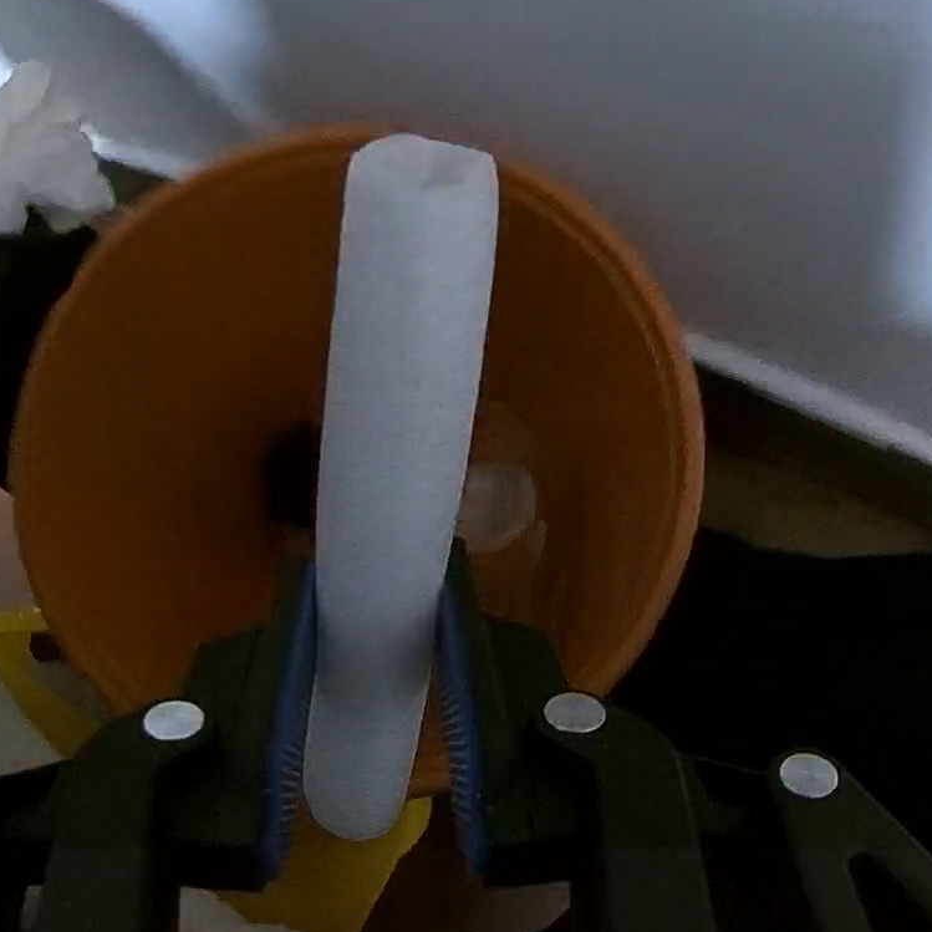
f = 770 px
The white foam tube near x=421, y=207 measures 2 cm across.
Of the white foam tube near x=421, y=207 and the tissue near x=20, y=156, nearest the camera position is the white foam tube.
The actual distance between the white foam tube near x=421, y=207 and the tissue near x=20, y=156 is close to 9 cm.
